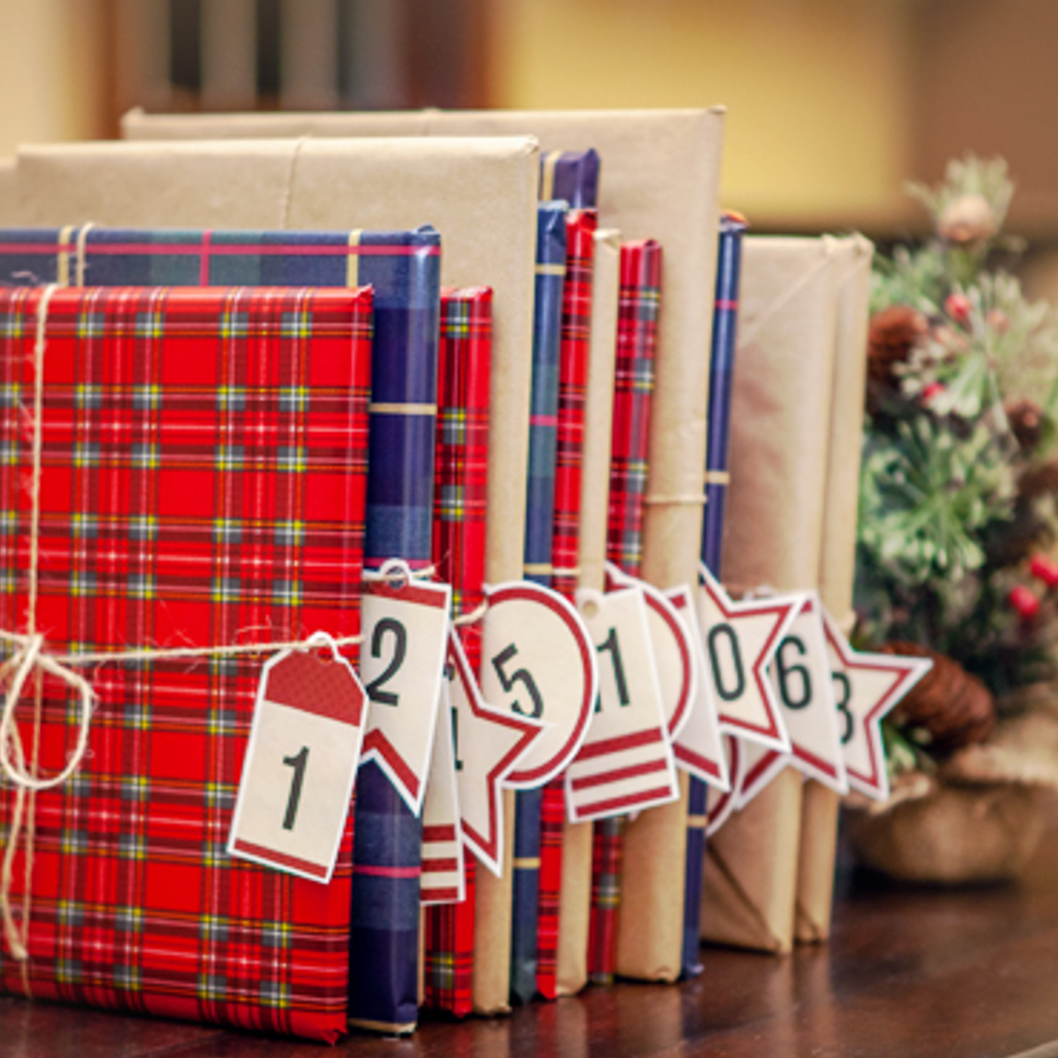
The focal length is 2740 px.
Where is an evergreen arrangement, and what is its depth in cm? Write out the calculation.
Position in the image: (1010, 513)
Opposite edges: (947, 170), (1056, 787)
Size in pixels = sqrt((1056 - 947)**2 + (787 - 170)**2) = 627 px
Real size ~ 27.6 cm
Distance = focal length * real size / size in pixels = 2740 * 27.6 / 627 = 120.6 cm
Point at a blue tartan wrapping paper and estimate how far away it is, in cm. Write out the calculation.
Position in the image: (390, 456)
Opposite edges: (144, 233), (413, 1027)
Size in pixels = sqrt((413 - 144)**2 + (1027 - 233)**2) = 838 px
Real size ~ 29.4 cm
Distance = focal length * real size / size in pixels = 2740 * 29.4 / 838 = 96.1 cm
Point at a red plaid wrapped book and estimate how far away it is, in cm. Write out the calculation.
Position in the image: (121, 564)
Opposite edges: (47, 993), (98, 290)
Size in pixels = sqrt((98 - 47)**2 + (993 - 290)**2) = 705 px
Real size ~ 25.5 cm
Distance = focal length * real size / size in pixels = 2740 * 25.5 / 705 = 99.1 cm
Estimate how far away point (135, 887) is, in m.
0.98
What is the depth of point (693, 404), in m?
1.04
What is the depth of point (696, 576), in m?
1.04
